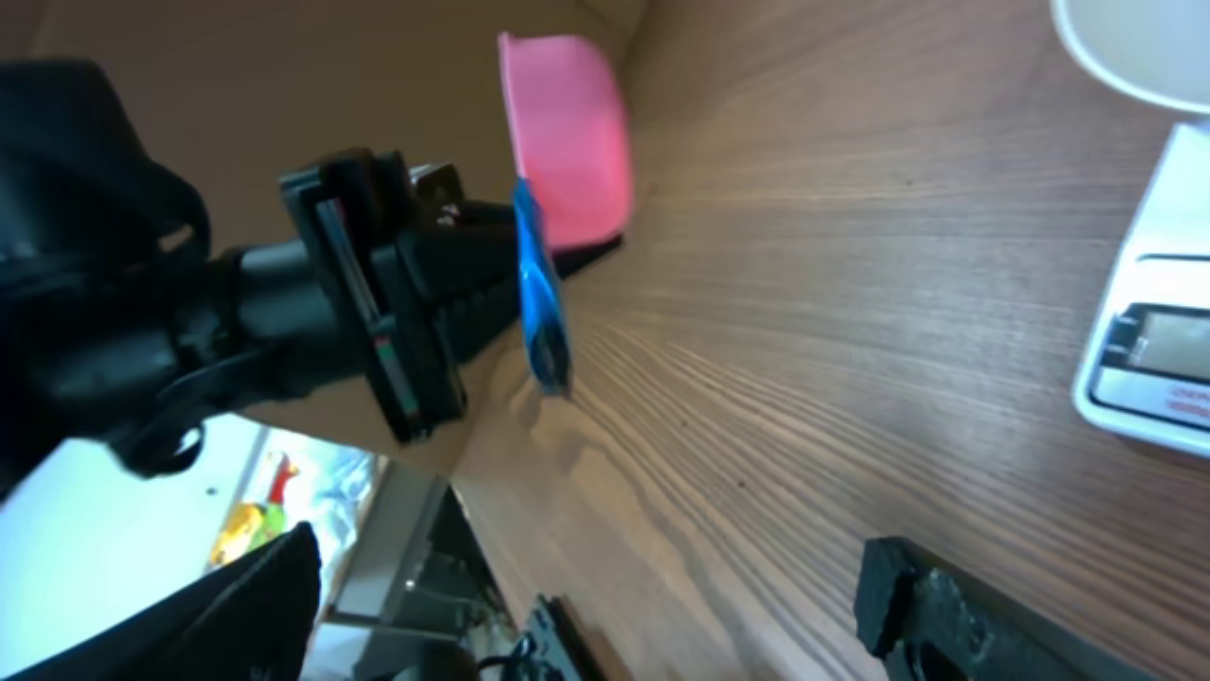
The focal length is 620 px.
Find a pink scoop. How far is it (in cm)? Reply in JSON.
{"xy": [564, 106], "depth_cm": 19.2}
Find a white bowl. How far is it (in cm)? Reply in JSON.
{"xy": [1137, 40], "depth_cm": 18.3}
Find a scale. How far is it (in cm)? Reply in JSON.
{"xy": [1140, 390], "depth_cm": 20.4}
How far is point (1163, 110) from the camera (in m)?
0.245
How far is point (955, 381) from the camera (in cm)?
28.0
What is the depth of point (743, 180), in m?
0.485
